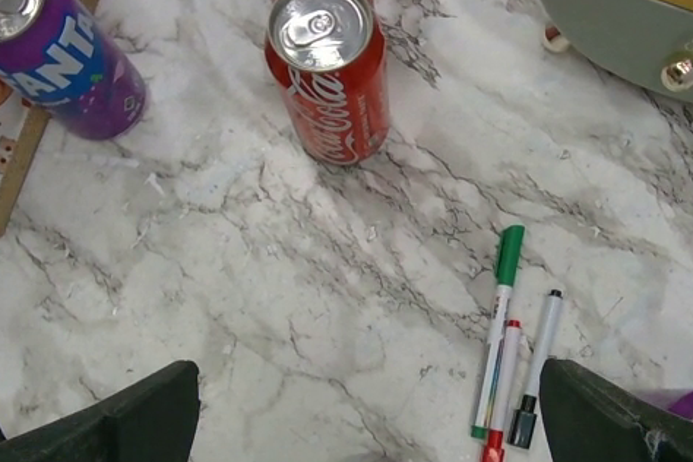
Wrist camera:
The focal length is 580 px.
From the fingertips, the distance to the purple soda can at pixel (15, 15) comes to 0.30 m.
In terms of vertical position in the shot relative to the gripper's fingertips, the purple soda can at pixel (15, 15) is further up.
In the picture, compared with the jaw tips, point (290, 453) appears lower.
